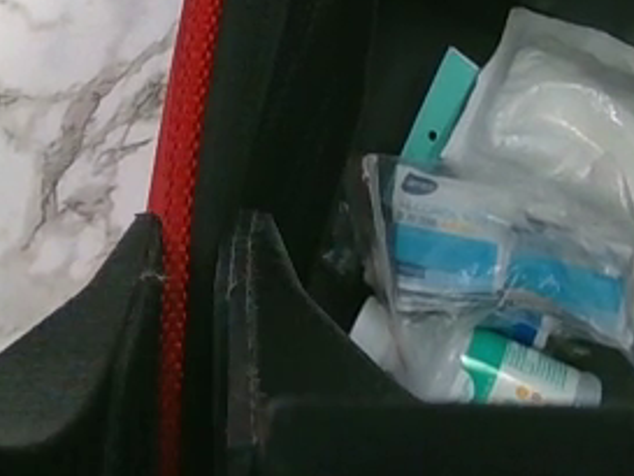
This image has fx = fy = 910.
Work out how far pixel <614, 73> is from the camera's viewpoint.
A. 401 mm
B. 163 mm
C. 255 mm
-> A
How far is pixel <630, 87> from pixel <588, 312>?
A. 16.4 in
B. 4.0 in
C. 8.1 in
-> B
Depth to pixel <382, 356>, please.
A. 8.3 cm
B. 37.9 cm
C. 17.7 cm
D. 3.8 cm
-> B
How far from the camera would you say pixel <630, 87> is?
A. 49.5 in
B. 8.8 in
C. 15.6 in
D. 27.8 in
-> C
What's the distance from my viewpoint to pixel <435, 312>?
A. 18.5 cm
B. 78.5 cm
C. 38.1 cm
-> C
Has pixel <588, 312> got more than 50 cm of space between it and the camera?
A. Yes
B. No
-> B
